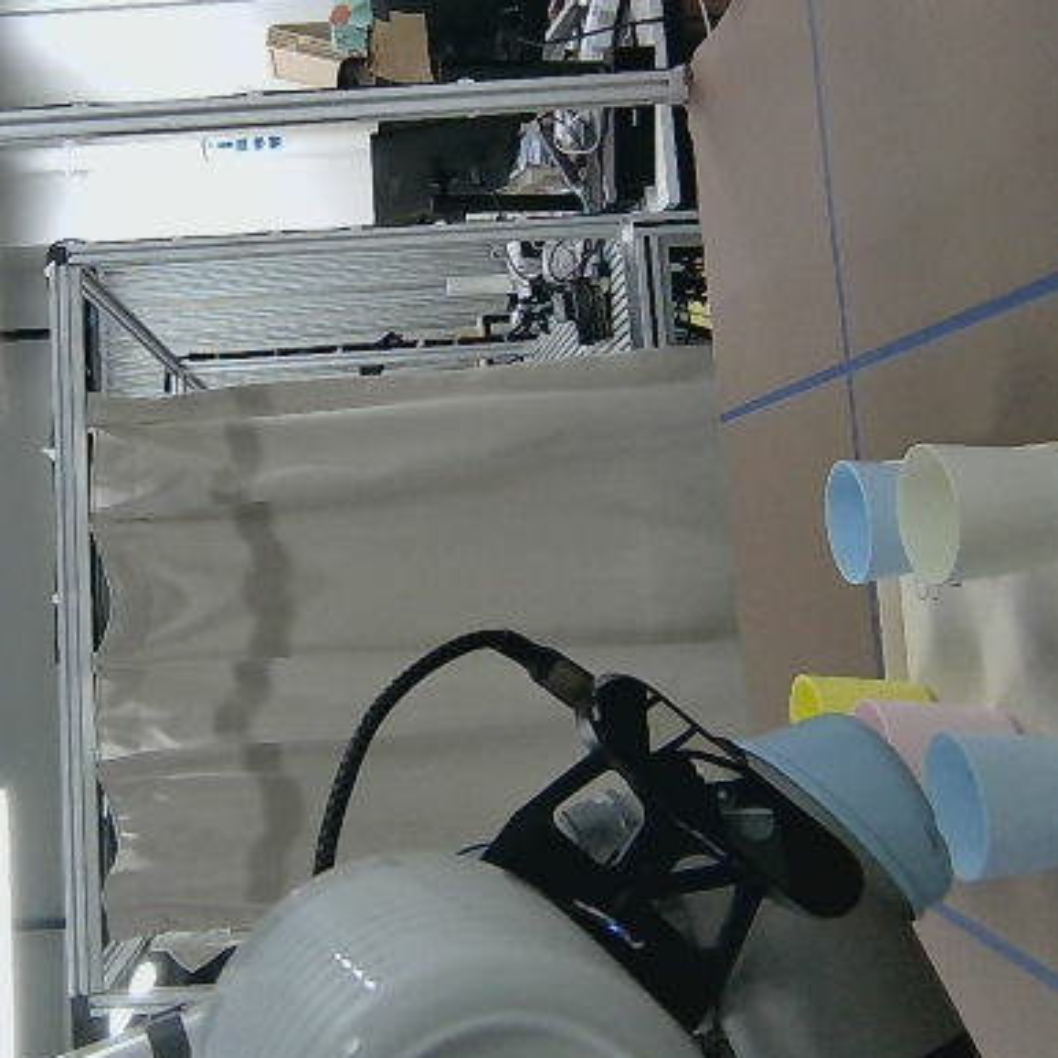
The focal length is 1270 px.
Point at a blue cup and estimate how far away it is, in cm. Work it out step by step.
Position in the image: (864, 544)
Opposite edges: (860, 462), (870, 580)
Apparent size = sqrt((870 - 860)**2 + (580 - 462)**2) = 118 px
Real size ~ 7.1 cm
Distance = focal length * real size / apparent size = 1270 * 7.1 / 118 = 76.4 cm
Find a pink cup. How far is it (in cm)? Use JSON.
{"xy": [908, 727], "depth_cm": 73.7}
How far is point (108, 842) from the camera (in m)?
2.015
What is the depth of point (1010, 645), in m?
0.769
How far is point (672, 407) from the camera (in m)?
1.992
